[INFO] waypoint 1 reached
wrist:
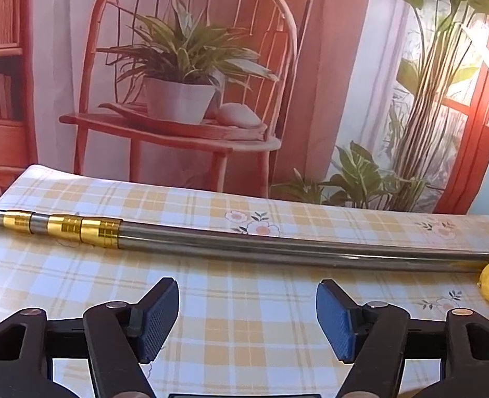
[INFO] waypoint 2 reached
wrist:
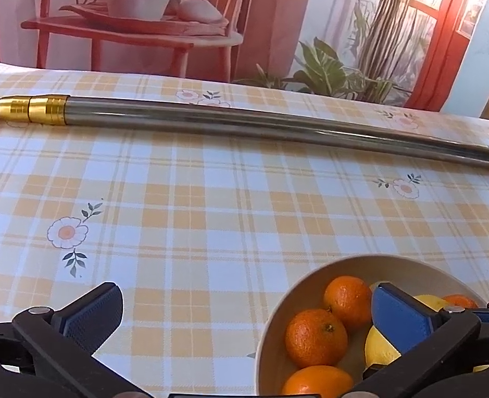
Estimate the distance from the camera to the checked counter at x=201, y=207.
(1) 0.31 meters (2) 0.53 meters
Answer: 1
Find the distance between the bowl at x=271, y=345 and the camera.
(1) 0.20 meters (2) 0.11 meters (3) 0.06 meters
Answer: 1
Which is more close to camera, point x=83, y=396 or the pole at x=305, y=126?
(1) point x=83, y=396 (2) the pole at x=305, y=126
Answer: 1
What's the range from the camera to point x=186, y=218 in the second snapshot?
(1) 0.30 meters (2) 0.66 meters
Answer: 1
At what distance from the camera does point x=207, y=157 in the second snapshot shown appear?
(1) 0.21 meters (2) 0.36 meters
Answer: 2
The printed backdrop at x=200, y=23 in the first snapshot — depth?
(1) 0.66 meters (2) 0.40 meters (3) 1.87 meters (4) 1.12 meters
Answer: 1
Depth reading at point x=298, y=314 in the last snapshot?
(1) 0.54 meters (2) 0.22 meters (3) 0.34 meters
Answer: 2
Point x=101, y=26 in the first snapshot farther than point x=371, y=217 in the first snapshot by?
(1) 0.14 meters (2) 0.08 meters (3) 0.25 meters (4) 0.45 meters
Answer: 1
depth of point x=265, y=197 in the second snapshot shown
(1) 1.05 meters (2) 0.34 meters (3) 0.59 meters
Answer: 2
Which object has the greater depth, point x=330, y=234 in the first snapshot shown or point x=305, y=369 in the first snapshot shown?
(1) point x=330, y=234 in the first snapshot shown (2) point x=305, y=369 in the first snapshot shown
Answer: 1
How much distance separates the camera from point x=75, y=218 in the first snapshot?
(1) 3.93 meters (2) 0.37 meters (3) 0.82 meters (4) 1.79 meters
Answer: 2
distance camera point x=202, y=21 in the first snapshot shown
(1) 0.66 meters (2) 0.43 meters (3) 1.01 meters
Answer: 1
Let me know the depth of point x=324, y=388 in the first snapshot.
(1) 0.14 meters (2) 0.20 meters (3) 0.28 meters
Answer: 3
